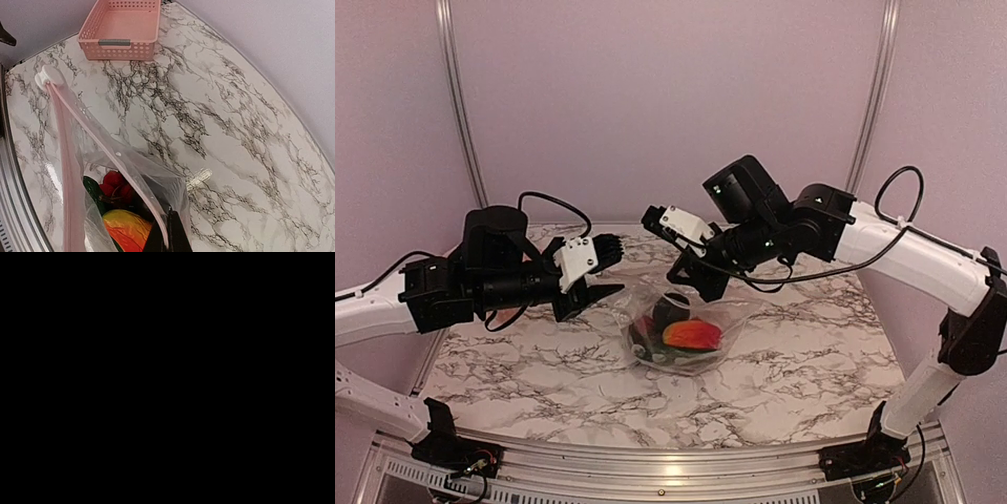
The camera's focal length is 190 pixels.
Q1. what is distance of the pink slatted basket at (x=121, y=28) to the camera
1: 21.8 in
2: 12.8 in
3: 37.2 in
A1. 1

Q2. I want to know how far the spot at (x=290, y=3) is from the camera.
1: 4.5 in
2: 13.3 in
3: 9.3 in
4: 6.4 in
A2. 2

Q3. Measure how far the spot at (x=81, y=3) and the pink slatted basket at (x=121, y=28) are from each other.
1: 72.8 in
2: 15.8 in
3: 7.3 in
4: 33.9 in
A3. 3

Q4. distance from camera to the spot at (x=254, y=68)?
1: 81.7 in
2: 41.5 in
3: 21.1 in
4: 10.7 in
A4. 3

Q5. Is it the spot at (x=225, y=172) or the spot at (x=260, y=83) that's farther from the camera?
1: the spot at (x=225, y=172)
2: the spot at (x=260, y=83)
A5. 2

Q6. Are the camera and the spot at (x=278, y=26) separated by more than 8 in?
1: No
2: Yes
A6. 2

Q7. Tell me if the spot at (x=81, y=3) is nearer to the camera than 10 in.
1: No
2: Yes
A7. 1

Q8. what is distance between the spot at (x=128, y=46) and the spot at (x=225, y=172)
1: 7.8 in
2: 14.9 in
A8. 2

